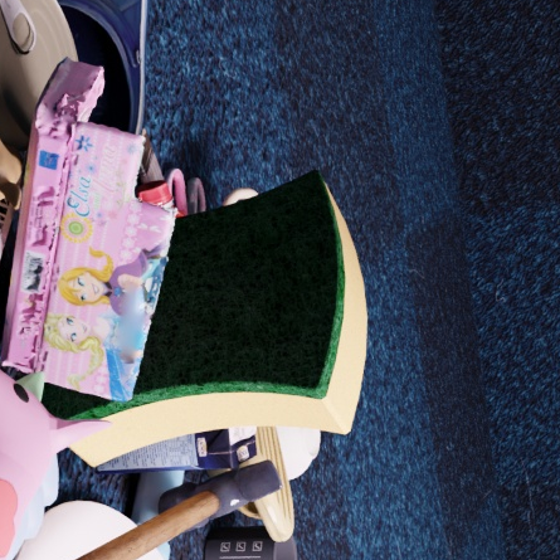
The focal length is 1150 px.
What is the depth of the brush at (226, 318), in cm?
91.6
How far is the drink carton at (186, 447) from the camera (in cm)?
99.2
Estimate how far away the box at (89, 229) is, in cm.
81.5
